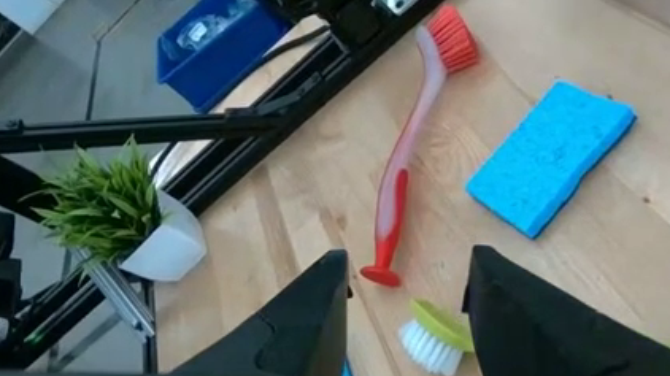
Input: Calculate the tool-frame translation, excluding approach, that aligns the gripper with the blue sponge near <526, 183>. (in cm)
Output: The alignment correction needed for the blue sponge near <526, 183> in the gripper frame is 10.5 centimeters to the right and 6.6 centimeters down.
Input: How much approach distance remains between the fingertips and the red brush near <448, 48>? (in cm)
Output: About 35.7 centimeters along the axis.
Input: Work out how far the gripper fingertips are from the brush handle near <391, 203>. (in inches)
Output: The brush handle near <391, 203> is 11.1 inches away.
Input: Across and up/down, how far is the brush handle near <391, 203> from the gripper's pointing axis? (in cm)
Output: It's 1.8 centimeters to the right and 9.9 centimeters down.
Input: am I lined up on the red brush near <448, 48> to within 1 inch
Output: No.
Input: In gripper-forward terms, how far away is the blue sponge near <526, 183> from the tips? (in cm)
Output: 22.3 centimeters ahead.
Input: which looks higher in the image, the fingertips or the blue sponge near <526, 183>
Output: The blue sponge near <526, 183> is higher in the image.
